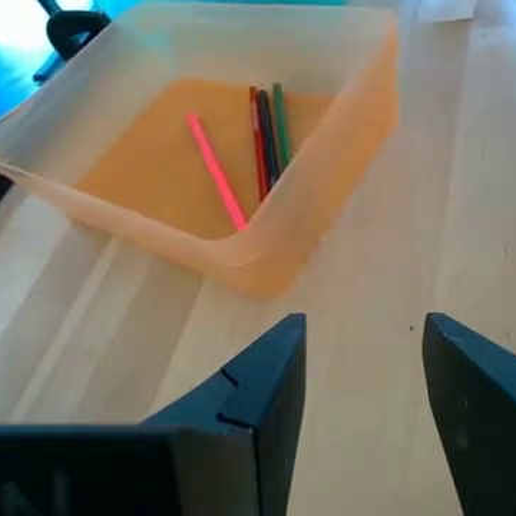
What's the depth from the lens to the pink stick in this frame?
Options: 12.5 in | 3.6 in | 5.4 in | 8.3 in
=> 12.5 in
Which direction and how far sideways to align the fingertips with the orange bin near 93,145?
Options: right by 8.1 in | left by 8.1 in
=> left by 8.1 in
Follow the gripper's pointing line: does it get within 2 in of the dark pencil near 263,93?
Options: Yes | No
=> No
